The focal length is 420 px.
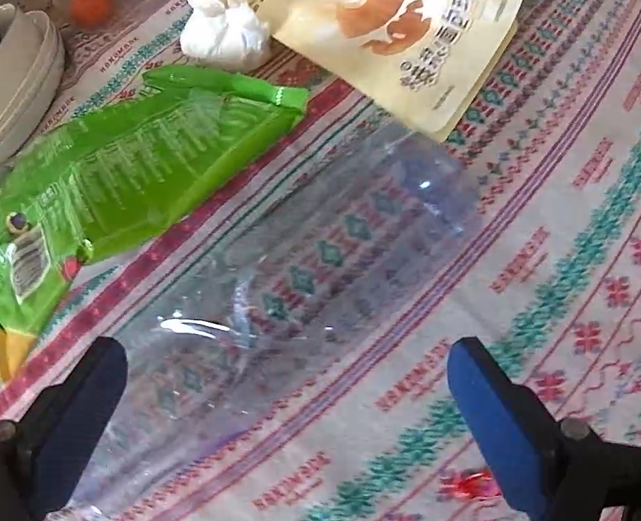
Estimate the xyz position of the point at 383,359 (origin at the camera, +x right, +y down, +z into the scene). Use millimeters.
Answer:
(27, 42, 176)

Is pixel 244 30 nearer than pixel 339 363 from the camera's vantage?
No

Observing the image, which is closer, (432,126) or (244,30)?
(432,126)

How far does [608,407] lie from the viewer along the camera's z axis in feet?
0.481

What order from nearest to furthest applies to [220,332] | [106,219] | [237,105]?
[106,219] < [237,105] < [220,332]

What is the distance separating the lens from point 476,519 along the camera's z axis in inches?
5.69

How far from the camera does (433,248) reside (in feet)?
0.613

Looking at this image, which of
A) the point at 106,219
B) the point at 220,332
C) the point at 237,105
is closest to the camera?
the point at 106,219

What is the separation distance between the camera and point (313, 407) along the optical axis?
0.572 feet

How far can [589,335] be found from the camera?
159 millimetres

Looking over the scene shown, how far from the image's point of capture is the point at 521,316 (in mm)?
169

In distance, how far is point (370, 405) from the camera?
170 mm

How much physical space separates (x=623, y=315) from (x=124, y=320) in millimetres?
249

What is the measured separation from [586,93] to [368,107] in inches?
5.16

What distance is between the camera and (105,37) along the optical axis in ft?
0.947

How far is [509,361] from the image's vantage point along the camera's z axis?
0.164 metres

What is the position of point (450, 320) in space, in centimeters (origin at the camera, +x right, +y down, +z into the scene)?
(5.7, 2.6, 17.5)

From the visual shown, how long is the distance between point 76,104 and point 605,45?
14.98 inches

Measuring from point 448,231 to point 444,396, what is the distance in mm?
74

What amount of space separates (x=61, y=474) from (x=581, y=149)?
0.806ft

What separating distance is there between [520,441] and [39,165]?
228 mm

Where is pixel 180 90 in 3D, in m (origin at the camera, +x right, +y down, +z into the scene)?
(-0.069, -0.085, 0.190)

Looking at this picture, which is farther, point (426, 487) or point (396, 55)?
point (396, 55)
